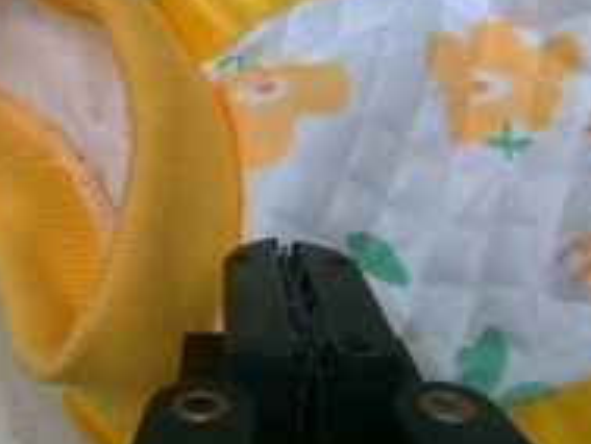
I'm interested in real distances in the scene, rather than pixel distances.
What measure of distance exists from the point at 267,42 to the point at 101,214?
0.123 ft

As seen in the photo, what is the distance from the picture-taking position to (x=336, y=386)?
0.07 meters

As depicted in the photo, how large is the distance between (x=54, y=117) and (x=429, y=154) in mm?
62

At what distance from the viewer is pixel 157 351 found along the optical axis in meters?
0.09

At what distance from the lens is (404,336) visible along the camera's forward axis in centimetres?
9.7

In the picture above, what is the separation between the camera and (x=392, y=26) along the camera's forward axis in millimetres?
113

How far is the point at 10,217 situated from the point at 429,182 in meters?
0.06

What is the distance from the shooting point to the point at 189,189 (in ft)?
0.30

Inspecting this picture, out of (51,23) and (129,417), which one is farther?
(51,23)

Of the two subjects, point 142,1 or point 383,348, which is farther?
point 142,1

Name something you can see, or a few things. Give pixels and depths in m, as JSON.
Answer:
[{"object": "collar", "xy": [79, 176], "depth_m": 0.105}]

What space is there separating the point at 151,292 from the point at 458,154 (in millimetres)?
54

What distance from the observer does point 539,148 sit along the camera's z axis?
11.0 cm

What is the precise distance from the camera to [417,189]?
0.343 feet

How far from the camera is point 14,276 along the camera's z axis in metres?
0.09

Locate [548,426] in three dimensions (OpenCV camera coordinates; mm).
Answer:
(35, 29, 97)

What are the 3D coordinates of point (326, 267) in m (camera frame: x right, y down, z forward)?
(0.004, 0.006, 0.088)
